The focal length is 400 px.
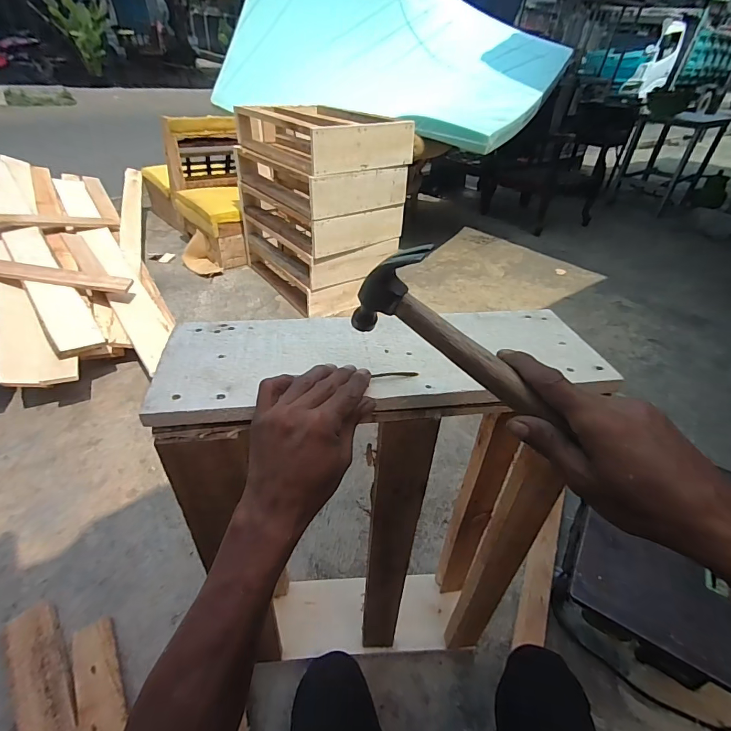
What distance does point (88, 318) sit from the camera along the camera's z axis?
1.355 m

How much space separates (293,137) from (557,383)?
1.901 meters

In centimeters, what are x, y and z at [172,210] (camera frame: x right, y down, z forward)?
(-114.4, -92.3, 237.5)

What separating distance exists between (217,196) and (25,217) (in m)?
0.868

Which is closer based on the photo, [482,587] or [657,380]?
[482,587]

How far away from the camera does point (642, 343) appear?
1707mm

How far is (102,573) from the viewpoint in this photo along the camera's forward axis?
0.890 m

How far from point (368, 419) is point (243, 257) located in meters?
1.897

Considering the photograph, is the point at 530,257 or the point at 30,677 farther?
the point at 530,257

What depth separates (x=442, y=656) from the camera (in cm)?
79.2

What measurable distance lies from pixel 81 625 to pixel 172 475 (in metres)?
0.695

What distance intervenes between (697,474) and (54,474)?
135.1 cm

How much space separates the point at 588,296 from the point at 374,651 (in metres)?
1.818

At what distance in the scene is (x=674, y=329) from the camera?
69.18 inches

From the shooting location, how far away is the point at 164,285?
74.13 inches

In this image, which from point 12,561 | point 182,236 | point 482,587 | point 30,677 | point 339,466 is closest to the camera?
point 339,466

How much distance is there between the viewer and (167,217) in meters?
2.448

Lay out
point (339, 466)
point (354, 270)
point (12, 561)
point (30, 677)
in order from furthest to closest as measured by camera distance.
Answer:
1. point (354, 270)
2. point (12, 561)
3. point (30, 677)
4. point (339, 466)

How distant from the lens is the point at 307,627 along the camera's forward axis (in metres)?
0.819

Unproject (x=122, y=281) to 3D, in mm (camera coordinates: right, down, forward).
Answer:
(-908, -313, 1499)

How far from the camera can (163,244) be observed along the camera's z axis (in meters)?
2.236

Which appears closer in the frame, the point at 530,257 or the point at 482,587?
the point at 482,587

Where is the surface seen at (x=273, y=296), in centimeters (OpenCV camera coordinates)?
(-43.1, -32.7, 188.5)
